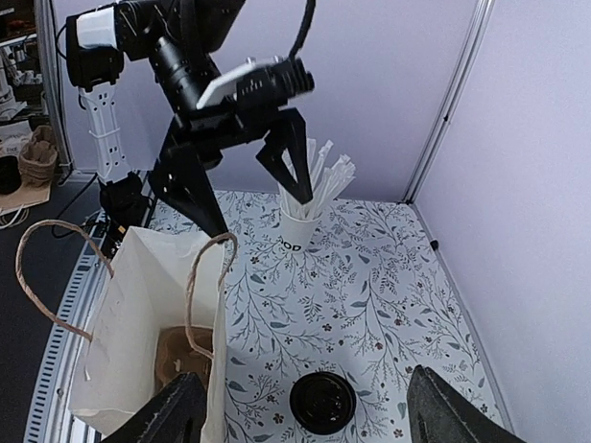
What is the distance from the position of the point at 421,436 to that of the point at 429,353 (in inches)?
22.35

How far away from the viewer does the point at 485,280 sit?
62.1cm

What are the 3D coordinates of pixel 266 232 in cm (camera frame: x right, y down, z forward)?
(-6.7, 2.5, 74.6)

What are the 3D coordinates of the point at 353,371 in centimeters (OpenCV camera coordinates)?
(10.1, 26.1, 52.3)

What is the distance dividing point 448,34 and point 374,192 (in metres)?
0.507

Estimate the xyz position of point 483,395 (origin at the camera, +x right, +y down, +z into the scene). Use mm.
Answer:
(363, 338, 500)

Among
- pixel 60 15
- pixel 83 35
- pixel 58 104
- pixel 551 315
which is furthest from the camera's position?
pixel 58 104

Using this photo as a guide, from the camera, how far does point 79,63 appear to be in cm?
39.6

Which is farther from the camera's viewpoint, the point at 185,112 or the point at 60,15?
the point at 60,15

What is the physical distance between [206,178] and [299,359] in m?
0.406

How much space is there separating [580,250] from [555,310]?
113 mm

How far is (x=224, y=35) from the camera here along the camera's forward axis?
23.4 centimetres

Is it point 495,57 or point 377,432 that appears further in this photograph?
point 495,57

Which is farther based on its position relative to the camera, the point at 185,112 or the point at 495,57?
the point at 495,57

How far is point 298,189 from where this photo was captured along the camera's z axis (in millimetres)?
310

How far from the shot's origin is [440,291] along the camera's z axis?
2.262 ft

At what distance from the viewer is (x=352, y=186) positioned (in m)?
0.947

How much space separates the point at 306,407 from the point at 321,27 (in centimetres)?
72.7

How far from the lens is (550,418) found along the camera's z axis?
1.240 ft

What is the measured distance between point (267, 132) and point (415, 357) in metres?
0.507

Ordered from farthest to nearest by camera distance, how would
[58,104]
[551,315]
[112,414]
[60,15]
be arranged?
[58,104] > [60,15] > [551,315] > [112,414]

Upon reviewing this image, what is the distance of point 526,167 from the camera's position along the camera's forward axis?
20.70 inches

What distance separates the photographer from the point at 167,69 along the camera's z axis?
0.257 metres
